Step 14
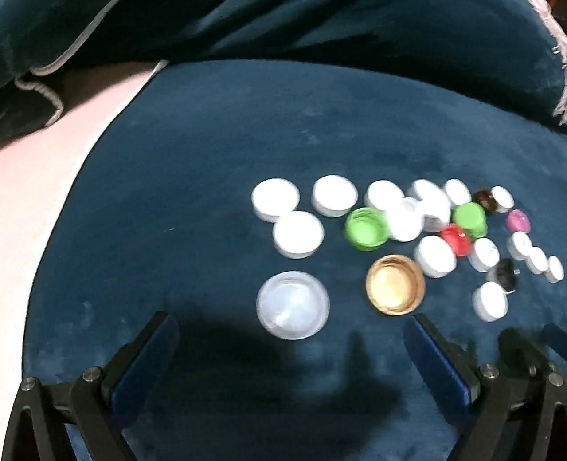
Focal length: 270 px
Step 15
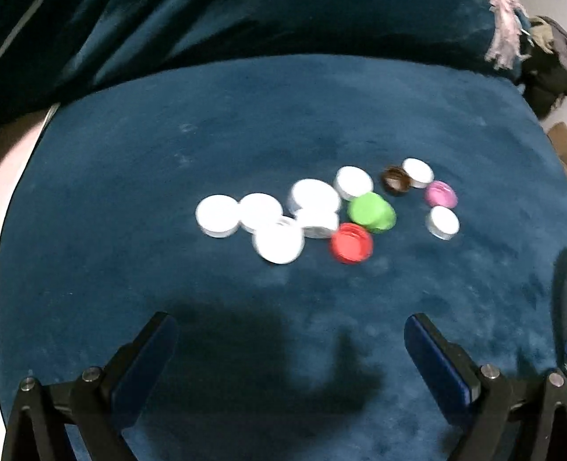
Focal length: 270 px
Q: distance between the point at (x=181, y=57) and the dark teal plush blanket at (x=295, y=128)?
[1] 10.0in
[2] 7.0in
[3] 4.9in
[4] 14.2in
2
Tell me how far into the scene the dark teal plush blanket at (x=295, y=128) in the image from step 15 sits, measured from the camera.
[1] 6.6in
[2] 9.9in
2
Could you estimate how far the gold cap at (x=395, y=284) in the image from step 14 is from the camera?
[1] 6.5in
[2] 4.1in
1
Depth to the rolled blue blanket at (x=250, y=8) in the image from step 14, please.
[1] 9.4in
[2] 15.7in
1
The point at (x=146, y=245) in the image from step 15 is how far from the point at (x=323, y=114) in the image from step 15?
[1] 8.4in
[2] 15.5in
1
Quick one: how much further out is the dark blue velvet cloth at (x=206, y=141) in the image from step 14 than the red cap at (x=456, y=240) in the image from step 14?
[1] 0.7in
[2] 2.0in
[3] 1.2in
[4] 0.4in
3
